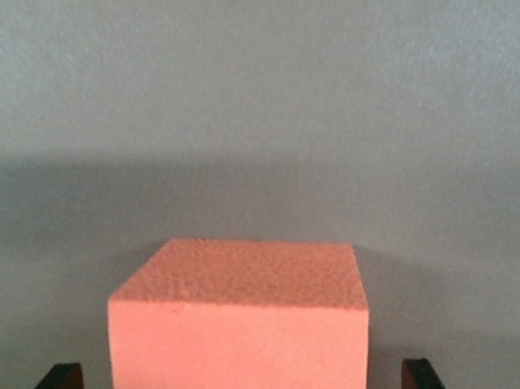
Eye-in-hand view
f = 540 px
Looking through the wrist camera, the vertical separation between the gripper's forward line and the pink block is three centimetres up.
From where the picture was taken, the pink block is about twelve centimetres away.
